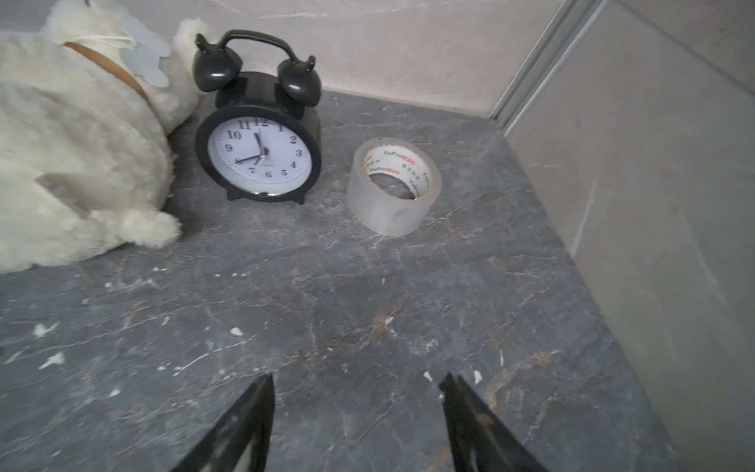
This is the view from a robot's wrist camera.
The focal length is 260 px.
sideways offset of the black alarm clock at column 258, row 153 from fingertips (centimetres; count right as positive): -9
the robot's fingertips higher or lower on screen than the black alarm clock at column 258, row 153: lower
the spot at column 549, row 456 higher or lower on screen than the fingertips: lower
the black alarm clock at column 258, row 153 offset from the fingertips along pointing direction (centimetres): 18
